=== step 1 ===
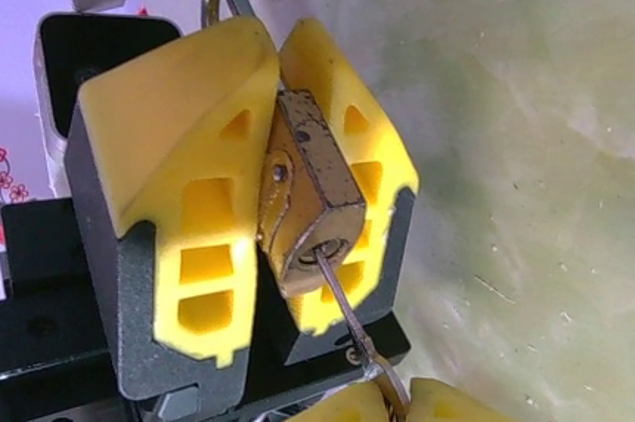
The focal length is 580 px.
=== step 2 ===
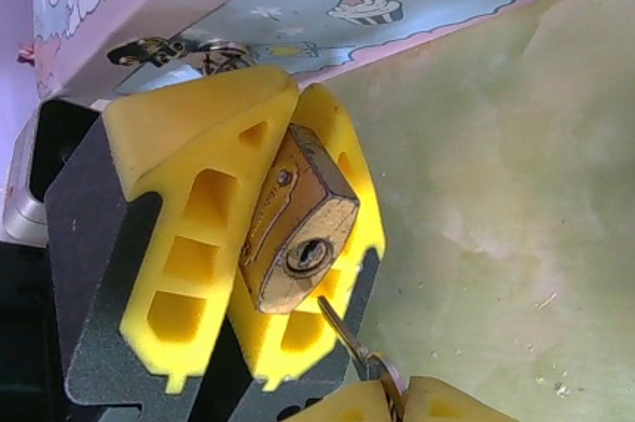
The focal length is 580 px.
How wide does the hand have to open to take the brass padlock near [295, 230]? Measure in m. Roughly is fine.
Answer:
0.02 metres.
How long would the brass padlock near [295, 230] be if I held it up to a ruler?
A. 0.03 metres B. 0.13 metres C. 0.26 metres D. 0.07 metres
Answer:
A
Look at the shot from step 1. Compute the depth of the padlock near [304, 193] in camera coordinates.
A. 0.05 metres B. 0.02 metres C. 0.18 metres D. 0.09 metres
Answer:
D
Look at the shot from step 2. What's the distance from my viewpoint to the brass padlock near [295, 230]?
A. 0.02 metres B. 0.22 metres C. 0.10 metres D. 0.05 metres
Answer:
C
